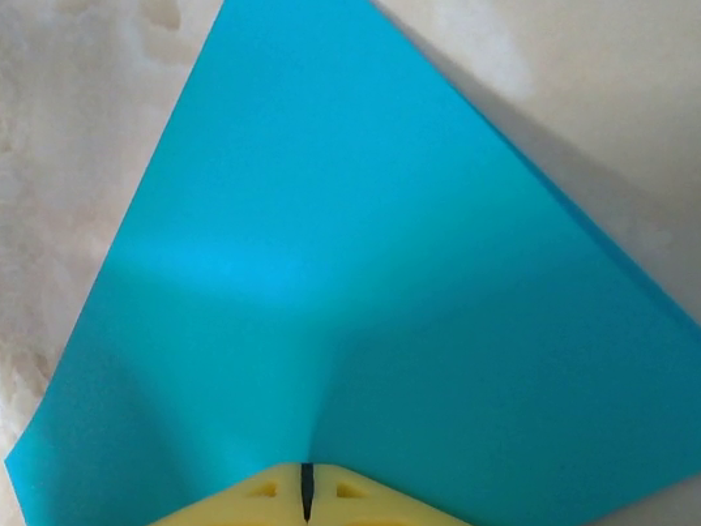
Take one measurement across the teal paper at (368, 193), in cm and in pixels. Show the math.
True size ~ 7.3 cm
Edges: (365, 472), (371, 4)
Size in pixels = sqrt((371 - 365)**2 + (472 - 4)**2) = 468 px
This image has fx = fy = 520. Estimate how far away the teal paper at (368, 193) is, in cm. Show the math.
Depth = focal length * true size / size in pixels = 520 * 7.3 / 468 = 8.1 cm
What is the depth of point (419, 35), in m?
0.07
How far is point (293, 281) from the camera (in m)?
0.09
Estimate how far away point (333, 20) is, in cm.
7.7
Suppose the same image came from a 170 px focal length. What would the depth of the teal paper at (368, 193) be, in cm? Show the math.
Depth = focal length * true size / size in pixels = 170 * 7.3 / 468 = 2.7 cm
